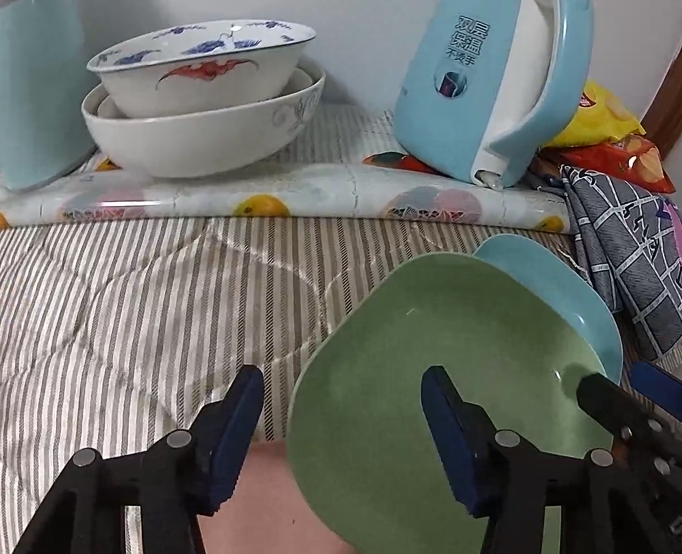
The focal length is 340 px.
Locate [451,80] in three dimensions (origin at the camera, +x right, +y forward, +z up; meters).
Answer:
(0.087, 0.229, 0.157)

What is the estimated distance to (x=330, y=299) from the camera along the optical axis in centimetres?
20.5

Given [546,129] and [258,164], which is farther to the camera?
[258,164]

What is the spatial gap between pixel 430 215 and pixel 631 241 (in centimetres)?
18.1

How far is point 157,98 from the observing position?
0.534 feet

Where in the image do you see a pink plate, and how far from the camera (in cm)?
(265,521), 12.3 cm

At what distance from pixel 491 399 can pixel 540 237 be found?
7.84 inches

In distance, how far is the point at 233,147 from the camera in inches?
7.60

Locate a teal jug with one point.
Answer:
(26, 66)

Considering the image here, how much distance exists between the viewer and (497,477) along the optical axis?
0.207 ft

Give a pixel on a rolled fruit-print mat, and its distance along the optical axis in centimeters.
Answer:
(259, 203), 21.7 centimeters

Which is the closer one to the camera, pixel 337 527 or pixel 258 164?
pixel 337 527

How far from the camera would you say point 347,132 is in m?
0.316

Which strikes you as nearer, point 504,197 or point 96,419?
point 96,419

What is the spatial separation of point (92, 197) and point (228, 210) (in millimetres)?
110

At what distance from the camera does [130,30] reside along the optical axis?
235 mm

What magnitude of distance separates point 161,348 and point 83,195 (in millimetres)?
140

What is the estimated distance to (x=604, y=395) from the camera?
0.358 ft

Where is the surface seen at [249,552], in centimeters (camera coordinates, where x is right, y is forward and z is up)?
(-4.2, 11.2, -12.4)

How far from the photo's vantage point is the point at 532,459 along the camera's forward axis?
0.206 feet
